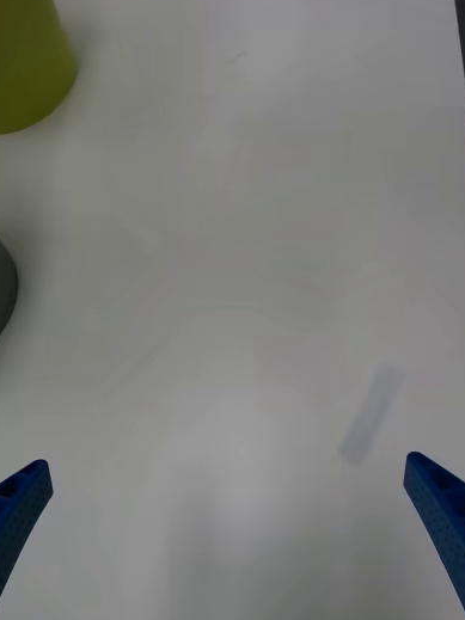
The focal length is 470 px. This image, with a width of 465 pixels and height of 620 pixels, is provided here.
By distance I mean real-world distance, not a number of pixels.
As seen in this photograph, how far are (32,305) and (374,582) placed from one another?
1.193 feet

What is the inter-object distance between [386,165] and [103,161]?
0.29 metres

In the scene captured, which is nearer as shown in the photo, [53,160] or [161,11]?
[53,160]

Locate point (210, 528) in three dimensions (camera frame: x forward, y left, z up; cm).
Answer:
(34.1, 1.6, -16.3)

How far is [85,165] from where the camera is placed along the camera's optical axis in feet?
1.63

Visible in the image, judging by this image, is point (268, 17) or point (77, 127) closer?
point (77, 127)

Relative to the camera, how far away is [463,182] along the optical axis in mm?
453

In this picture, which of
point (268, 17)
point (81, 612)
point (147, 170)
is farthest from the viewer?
point (268, 17)

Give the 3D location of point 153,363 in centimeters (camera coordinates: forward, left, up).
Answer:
(39.8, 6.7, -4.6)

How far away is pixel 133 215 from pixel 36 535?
0.29 meters

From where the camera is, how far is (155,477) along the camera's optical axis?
0.36 metres

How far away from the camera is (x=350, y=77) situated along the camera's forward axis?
1.696 feet

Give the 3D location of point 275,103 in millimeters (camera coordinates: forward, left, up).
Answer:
(510, -46, 219)

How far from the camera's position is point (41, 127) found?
0.52 meters

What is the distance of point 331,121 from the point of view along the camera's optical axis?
1.621 feet

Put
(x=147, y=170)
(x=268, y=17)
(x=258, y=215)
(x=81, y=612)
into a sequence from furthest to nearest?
1. (x=268, y=17)
2. (x=147, y=170)
3. (x=258, y=215)
4. (x=81, y=612)

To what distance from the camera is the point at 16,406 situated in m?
0.39

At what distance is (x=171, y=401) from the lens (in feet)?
1.26

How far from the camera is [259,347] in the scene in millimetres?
397

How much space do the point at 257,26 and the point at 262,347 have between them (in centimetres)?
39.4

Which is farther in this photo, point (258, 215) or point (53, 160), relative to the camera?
point (53, 160)

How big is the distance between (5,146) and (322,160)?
0.34m

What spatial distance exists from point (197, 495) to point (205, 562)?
47 mm
